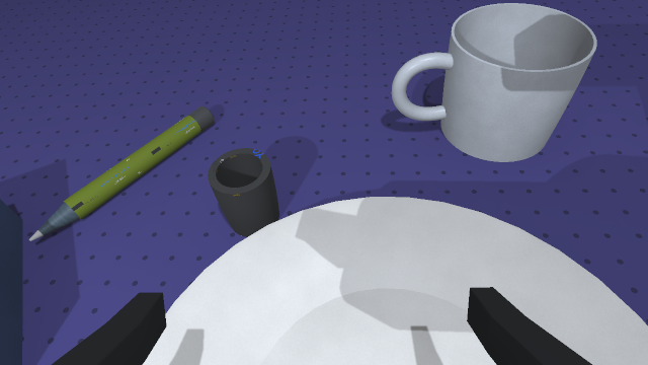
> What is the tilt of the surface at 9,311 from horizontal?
90°
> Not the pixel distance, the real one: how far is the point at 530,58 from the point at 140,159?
29 cm
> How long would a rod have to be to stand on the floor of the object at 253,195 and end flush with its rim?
4 cm
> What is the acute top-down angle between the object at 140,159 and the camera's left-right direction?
52°
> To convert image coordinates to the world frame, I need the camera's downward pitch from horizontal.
48°
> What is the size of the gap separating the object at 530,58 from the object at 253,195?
10 cm
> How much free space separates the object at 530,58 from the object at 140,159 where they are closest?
14 cm
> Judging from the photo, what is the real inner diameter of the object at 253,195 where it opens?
3 cm
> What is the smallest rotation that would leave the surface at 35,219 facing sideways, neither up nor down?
90°
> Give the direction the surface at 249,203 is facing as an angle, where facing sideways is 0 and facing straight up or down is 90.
1°
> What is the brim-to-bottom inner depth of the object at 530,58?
7 cm
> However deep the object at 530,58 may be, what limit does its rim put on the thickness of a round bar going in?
8 cm
